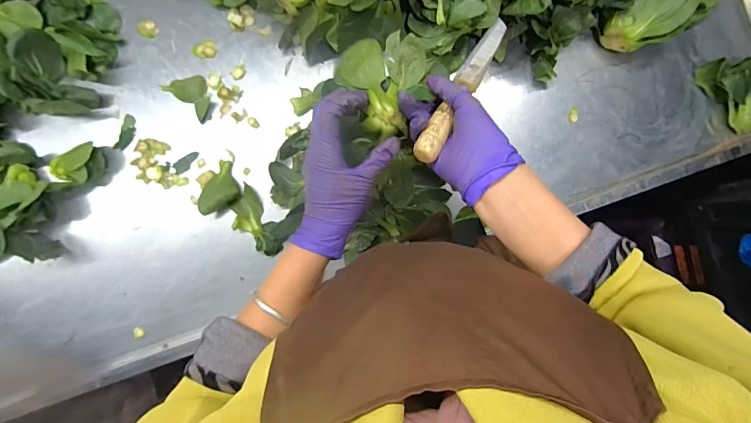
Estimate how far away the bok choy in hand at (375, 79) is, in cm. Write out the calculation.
Edge pixels: (394, 33), (394, 135)
Physical size across the line of sight ≈ 10.5 cm
Size in pixels = 135 - 33 = 102 px
Focal length ≈ 410 px
Distance from the camera = focal length · physical size / size in pixels = 410 · 10.5 / 102 = 42.2 cm
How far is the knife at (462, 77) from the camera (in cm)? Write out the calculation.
Edge pixels: (501, 19), (419, 162)
Physical size across the line of sight ≈ 17.5 cm
Size in pixels = √((501 - 419)² + (162 - 19)²) = 165 px
Distance from the camera = focal length · physical size / size in pixels = 410 · 17.5 / 165 = 43.5 cm
